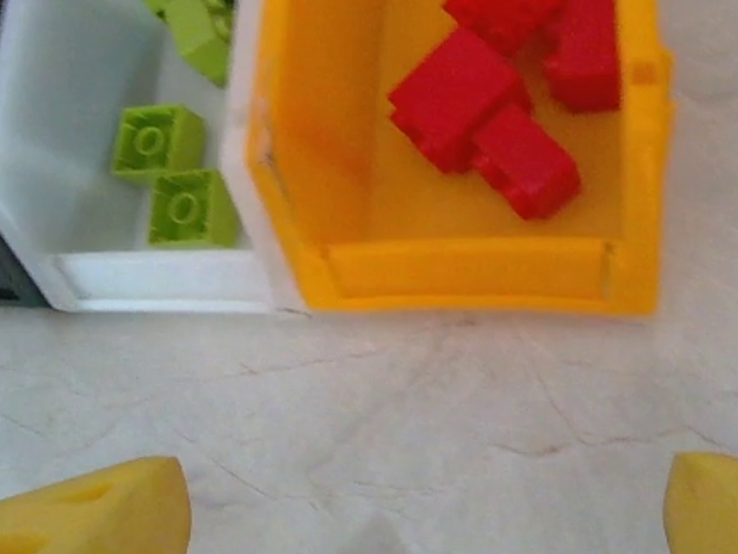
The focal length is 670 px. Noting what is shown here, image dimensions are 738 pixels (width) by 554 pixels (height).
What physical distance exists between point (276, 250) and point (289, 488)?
0.10 meters

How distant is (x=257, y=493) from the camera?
276 mm

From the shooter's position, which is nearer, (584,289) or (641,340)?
(584,289)

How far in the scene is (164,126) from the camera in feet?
1.01

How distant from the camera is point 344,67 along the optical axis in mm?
249

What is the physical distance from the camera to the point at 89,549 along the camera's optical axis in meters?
0.07

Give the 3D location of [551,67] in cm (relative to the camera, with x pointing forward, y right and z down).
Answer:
(22.4, 6.4, -7.3)

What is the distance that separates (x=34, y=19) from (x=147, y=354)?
14.7cm

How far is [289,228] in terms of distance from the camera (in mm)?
218

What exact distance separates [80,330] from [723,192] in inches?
11.23

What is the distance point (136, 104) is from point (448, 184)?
160 mm

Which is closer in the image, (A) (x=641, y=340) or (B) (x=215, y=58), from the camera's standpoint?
(A) (x=641, y=340)

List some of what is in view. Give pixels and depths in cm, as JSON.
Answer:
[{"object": "orange bin", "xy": [456, 276], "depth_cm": 21.4}]

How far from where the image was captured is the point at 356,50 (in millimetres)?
258

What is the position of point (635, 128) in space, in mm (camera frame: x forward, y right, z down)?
(164, 68, -38)

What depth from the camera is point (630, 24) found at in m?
0.17

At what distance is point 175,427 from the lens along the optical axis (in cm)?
29.6

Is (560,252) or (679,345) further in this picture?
(679,345)
